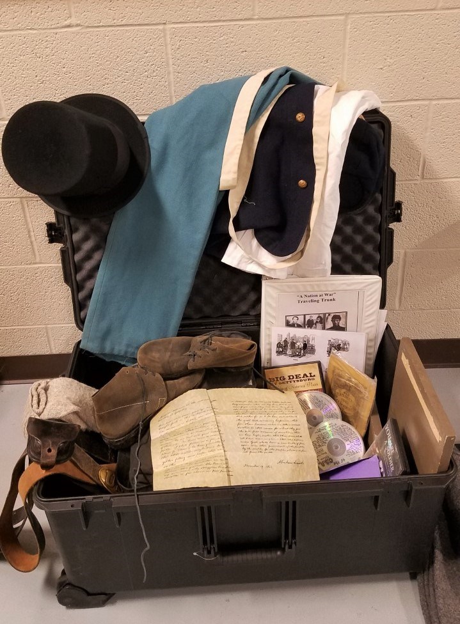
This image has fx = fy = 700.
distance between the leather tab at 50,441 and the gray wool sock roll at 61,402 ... 0.18 meters.
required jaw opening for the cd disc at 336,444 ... 0.12 meters.
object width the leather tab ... 0.10 meters.
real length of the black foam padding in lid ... 0.76 meters.
